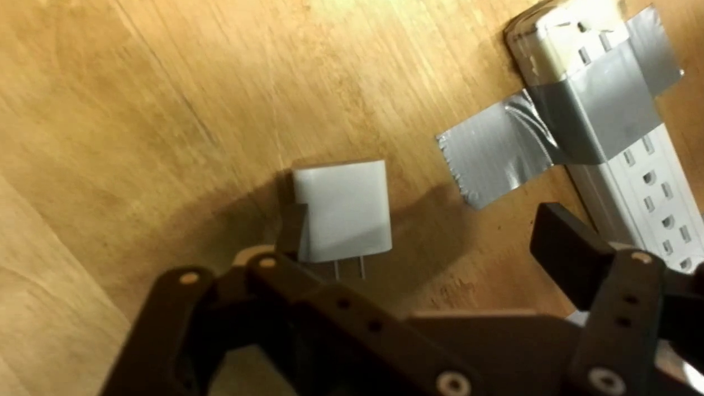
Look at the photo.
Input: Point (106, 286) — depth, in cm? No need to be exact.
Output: 19
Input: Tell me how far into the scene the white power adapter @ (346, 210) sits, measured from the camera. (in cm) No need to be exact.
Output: 19
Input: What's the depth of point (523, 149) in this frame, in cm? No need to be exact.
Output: 23
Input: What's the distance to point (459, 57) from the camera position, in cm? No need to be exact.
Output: 21
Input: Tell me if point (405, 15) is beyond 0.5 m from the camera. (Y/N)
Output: N
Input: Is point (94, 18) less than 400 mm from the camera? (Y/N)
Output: Y
